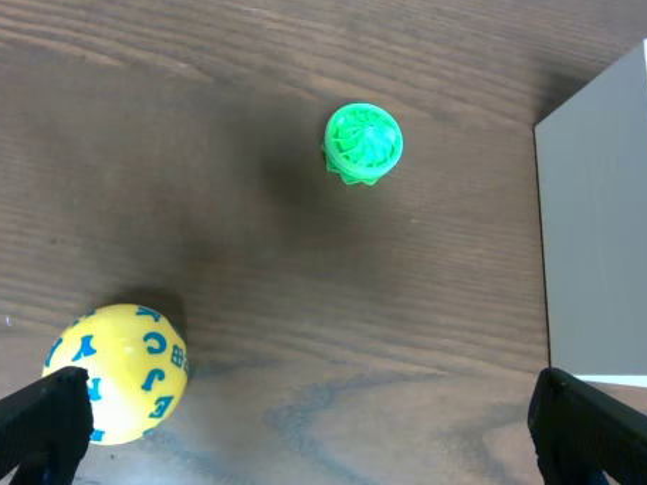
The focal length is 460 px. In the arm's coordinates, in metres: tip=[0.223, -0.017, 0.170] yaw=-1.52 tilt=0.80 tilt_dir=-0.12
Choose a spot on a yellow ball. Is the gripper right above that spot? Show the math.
Yellow ball: pixel (122, 342)
Where the gripper would land: (246, 388)
Offset right in the picture ≈ -0.060 m
Offset up in the picture ≈ 0.019 m
Picture right, in the arm's axes = (cos(yaw), sin(yaw)) = (cos(-1.52), sin(-1.52)) = (0.051, -0.999)
Picture up, in the arm's axes = (-sin(yaw), cos(yaw)) = (0.999, 0.051)
Move = offset right × picture right + offset up × picture up = -0.060 × (0.051, -0.999) + 0.019 × (0.999, 0.051) = (0.016, 0.061) m
New position = tip + move = (0.223, -0.017) + (0.016, 0.061) = (0.239, 0.044) m
Length of the move = √(0.016² + 0.061²) = 0.063 m
Lined up (within 0.02 m)? 0.063 ≥ 0.02, so no
